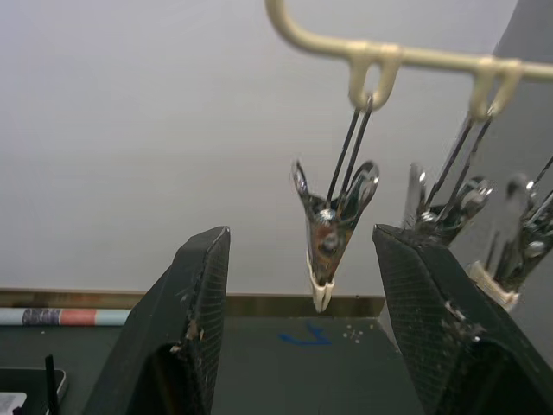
Between point <327, 215> and point <451, 297>, the more distant from the lens is point <327, 215>.
Along the camera's viewing axis, point <458, 335> is 6.0 cm out.
The camera's distance to point <47, 303> is greater than its distance to point <509, 320> by 94.5 cm.
The picture puts point <408, 347> at a depth of 7.9 cm.
